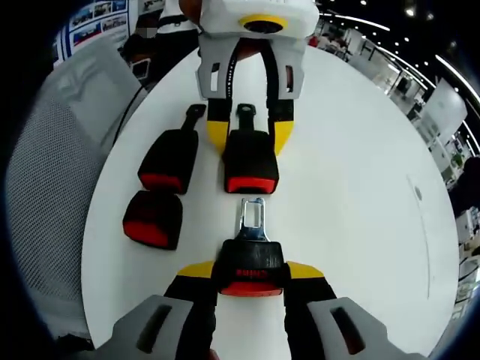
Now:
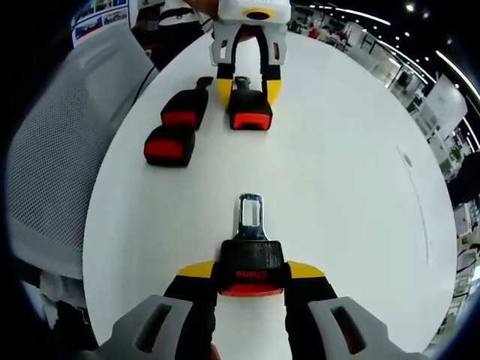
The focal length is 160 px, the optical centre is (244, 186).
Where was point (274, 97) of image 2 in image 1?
[282, 145]
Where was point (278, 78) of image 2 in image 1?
[290, 118]
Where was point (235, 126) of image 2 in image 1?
[231, 190]
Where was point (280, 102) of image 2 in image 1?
[289, 145]
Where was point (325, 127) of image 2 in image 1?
[341, 174]
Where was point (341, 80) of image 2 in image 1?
[351, 100]
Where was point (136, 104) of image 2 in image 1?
[117, 141]
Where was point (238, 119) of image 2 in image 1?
[233, 183]
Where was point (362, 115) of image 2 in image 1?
[376, 147]
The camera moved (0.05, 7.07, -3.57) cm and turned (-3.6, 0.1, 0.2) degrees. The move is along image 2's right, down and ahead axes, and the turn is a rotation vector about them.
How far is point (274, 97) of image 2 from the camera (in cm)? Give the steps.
Match in image 1: (282, 145)
Lens distortion: too large to triangulate
Depth by eye ~ 19.9 cm
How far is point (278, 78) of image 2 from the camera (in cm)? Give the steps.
Match in image 1: (290, 118)
Lens distortion: too large to triangulate
Depth by eye ~ 18.2 cm
